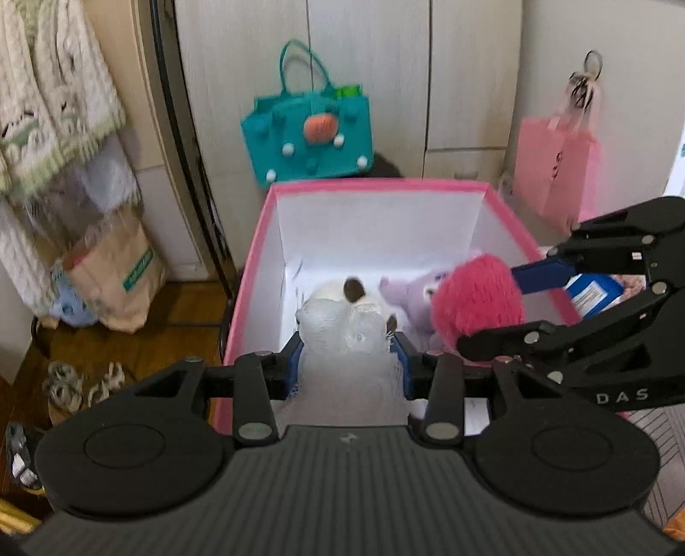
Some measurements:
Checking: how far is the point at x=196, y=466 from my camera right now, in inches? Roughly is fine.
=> 2 inches.
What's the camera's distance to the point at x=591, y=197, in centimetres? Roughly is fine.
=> 64 centimetres.
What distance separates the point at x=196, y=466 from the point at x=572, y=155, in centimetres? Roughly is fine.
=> 91 centimetres.
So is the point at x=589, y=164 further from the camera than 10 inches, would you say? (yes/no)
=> Yes.
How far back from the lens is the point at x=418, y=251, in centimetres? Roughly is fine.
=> 33 centimetres.
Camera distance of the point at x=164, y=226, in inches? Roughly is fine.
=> 44 inches.
